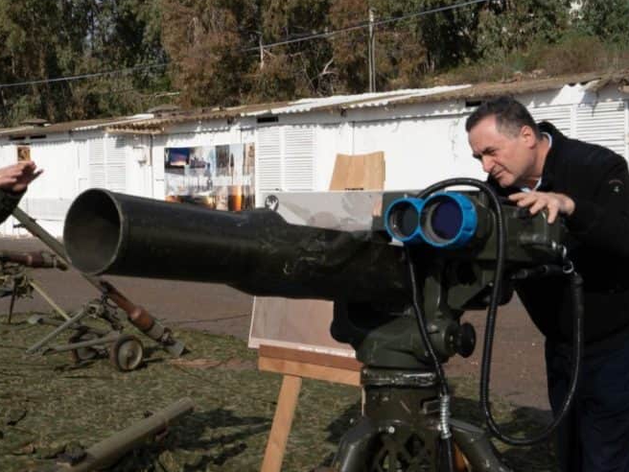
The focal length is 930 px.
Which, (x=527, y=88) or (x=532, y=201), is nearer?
(x=532, y=201)

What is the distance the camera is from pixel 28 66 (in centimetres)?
4108

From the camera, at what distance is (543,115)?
16000 mm

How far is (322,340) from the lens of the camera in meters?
4.67

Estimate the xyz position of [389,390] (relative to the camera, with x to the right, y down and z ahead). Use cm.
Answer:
(21, 43, 261)

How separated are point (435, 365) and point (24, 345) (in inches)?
323

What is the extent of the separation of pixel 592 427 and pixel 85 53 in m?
42.1

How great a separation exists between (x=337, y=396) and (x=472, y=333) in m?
4.72

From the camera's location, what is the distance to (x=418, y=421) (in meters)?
2.60

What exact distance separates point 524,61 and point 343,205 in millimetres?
28196

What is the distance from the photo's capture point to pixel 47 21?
40706mm

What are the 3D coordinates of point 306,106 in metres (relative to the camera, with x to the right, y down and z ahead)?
(-0.17, -2.74, 19.84)

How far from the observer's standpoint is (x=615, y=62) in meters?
25.0

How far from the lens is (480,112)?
3.12 meters

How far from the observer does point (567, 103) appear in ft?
51.4

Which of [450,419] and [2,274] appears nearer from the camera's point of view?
[450,419]

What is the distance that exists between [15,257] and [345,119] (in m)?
11.2

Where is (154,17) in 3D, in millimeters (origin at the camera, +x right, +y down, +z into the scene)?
(-6857, -9365, 40083)

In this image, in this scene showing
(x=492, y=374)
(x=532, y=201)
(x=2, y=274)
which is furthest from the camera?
(x=2, y=274)

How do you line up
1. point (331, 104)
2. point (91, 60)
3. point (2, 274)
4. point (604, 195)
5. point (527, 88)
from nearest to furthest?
point (604, 195) < point (2, 274) < point (527, 88) < point (331, 104) < point (91, 60)

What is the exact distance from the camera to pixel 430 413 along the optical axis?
2614 millimetres

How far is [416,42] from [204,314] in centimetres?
2241

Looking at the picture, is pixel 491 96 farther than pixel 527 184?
Yes
